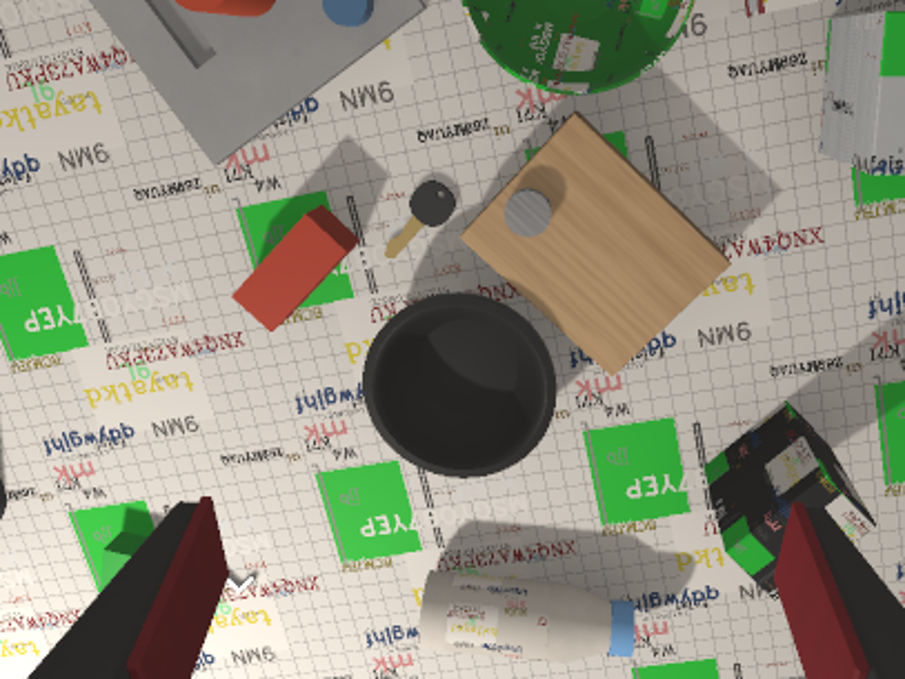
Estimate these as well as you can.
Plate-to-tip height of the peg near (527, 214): 8 mm
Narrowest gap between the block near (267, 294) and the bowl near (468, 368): 40 mm
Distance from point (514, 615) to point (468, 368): 139 mm
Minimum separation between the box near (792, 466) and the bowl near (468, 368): 93 mm
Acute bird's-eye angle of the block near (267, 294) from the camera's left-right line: 47 deg
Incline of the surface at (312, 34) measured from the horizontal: 0 deg
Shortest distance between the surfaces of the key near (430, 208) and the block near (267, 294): 14 mm
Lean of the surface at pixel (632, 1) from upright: 54 deg
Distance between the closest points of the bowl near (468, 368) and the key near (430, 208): 30 mm
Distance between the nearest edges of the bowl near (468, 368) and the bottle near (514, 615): 72 mm
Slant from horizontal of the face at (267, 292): 0 deg
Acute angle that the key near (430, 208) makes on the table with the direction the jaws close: 49 deg
